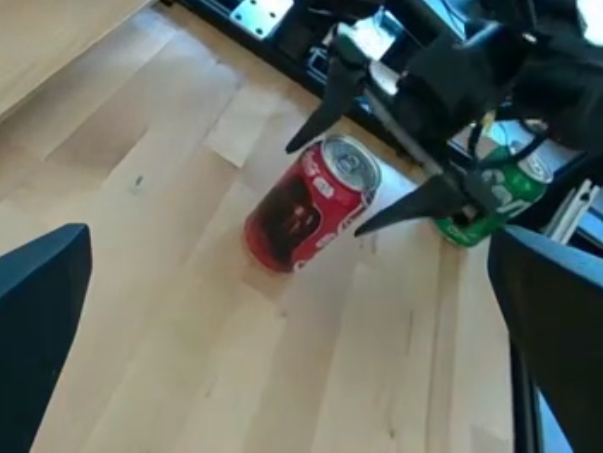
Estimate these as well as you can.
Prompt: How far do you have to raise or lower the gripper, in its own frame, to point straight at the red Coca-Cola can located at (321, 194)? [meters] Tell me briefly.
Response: It's 0.115m down in the gripper's frame.

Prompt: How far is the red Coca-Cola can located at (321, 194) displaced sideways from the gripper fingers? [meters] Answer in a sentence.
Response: The horizontal offset in the image from the tool tip to the red Coca-Cola can located at (321, 194) is 0.051m right.

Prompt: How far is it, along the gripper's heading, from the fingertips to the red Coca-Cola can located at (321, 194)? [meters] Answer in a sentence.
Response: The red Coca-Cola can located at (321, 194) lies ahead of the gripper tips, along the gripper axis, by 0.277m.

